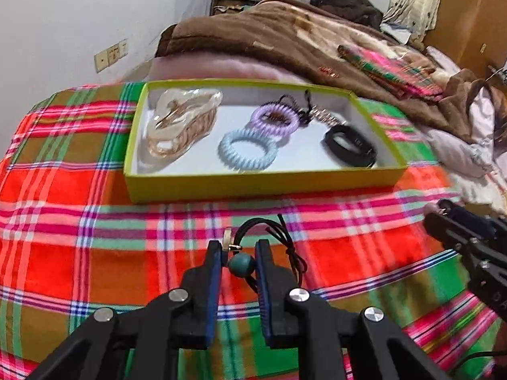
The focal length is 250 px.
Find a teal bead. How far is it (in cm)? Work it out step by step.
Location: (241, 263)
Opposite edges: (232, 273), (251, 255)
Span in pixels = √((251 − 232)² + (273 − 255)²) = 26 px
Actual span ≈ 1.2 cm
Depth = focal length × actual span / span in pixels = 250 × 1.2 / 26 = 11.5 cm
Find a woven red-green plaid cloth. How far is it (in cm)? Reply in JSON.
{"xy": [80, 261], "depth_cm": 14.8}
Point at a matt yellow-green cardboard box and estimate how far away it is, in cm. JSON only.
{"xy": [265, 185], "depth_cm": 19.8}
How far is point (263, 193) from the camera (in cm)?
20.7
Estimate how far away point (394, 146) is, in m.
0.24
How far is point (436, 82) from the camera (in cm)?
67.6
